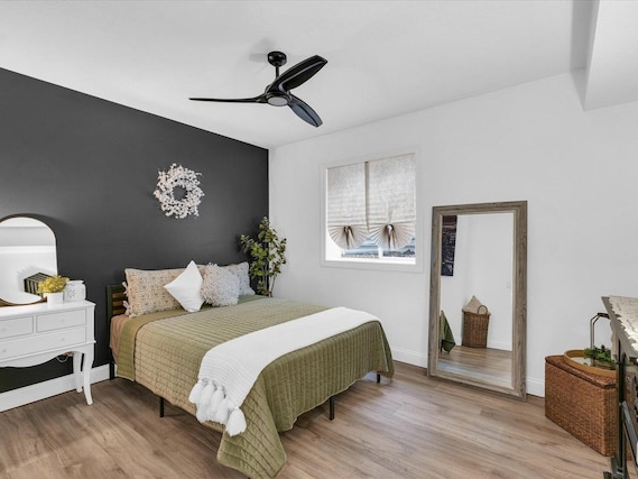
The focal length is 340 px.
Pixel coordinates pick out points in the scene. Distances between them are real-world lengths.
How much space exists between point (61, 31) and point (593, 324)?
432 cm

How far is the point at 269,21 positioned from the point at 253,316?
227 cm

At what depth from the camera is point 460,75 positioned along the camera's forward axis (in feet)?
9.12

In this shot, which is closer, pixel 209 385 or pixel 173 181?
pixel 209 385

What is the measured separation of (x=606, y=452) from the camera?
203 cm

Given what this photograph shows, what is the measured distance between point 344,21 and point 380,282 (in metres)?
2.58

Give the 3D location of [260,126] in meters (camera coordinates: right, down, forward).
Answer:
(-0.69, -1.34, 4.02)

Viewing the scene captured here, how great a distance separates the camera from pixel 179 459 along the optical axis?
2.10 meters

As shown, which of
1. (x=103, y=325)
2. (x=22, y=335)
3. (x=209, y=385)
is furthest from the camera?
(x=103, y=325)

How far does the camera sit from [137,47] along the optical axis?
2.43 meters

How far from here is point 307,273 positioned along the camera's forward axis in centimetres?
454

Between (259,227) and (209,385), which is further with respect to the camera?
(259,227)

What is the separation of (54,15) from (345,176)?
2.92 meters

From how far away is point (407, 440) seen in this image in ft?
7.39

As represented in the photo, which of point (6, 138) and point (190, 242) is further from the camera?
point (190, 242)

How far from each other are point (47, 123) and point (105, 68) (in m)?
0.80

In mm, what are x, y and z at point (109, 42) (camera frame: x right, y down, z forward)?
(-1447, -1365, 2367)

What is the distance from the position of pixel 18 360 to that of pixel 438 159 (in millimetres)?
3874

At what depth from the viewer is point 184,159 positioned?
3.98m

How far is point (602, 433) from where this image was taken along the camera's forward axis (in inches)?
80.4

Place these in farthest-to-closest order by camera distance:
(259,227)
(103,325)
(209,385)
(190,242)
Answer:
(259,227)
(190,242)
(103,325)
(209,385)

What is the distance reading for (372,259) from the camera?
4037 mm

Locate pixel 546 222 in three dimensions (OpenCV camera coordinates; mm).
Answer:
(1927, -143, 2811)
